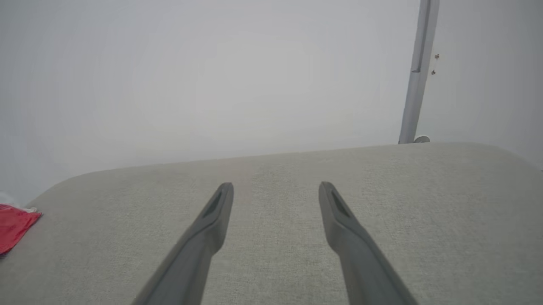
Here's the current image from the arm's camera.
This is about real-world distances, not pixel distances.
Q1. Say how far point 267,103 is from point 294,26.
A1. Just about 19.1 centimeters.

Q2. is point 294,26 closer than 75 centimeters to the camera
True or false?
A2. true

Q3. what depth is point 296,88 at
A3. Roughly 54.2 centimeters from the viewpoint.

